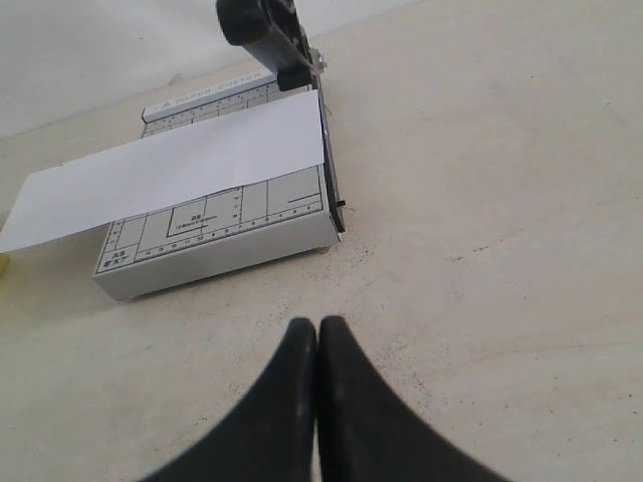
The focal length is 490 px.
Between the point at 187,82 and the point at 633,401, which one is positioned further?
the point at 187,82

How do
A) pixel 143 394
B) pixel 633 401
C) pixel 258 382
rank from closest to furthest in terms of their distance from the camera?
pixel 258 382
pixel 633 401
pixel 143 394

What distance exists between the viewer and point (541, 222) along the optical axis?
0.318 meters

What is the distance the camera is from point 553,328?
0.876 ft

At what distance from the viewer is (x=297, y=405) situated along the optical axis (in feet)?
0.259

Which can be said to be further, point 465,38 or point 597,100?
point 465,38

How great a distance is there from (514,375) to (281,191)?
0.636ft

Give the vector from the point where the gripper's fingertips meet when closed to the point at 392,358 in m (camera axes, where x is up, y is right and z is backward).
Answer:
(-0.047, 0.042, -0.164)

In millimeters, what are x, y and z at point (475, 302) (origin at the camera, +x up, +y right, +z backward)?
(-48, 92, -293)

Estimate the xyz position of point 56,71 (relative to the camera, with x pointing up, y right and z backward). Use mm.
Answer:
(190, -335, -637)

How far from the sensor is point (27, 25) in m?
0.592

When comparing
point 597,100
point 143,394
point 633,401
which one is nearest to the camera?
point 633,401

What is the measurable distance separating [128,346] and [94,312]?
5.7 cm

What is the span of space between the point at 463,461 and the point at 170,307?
0.334 m

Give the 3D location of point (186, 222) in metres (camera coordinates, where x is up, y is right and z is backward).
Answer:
(-0.001, -0.100, -0.372)

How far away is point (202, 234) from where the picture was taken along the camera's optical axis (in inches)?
13.97

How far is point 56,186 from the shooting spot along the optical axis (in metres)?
0.466

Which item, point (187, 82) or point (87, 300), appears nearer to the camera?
point (87, 300)

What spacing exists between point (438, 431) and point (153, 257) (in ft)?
0.727

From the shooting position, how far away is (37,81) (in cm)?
64.6

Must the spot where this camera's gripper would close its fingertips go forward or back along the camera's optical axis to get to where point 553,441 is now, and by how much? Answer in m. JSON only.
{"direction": "forward", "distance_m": 0.110}

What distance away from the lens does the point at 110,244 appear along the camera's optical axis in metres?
0.382

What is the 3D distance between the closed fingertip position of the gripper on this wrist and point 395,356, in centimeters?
17.6

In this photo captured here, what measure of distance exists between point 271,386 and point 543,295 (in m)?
0.239

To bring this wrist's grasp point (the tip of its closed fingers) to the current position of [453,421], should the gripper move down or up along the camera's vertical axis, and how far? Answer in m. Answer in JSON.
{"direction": "down", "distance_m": 0.069}

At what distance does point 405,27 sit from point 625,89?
0.853 ft

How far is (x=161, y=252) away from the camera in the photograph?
0.356 metres
